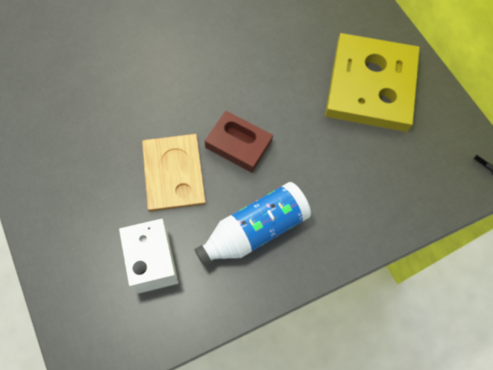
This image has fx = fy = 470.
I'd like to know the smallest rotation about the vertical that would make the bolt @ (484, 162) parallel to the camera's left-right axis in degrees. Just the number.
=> 41
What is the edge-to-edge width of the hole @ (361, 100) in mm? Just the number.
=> 13
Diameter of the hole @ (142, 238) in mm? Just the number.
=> 12
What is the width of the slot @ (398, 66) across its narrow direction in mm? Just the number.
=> 12
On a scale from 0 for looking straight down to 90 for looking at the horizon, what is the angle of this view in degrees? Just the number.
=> 24
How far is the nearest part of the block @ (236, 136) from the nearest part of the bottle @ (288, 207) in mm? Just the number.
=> 58
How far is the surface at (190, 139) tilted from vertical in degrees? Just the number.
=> 90
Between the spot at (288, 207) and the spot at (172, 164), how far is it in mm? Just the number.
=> 218
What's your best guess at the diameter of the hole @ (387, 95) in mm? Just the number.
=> 32
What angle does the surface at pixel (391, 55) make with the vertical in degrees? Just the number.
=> 90
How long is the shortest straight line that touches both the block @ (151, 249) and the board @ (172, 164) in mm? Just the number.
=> 38
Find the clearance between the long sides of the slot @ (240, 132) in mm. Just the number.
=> 25
